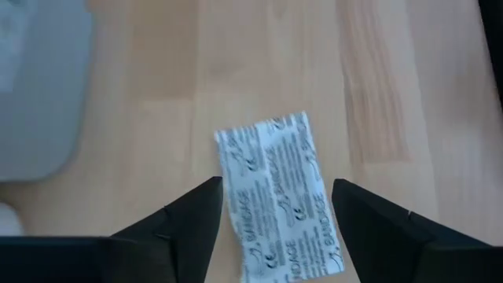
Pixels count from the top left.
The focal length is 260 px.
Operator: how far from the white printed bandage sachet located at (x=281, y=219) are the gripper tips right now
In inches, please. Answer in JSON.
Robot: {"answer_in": 1.7}
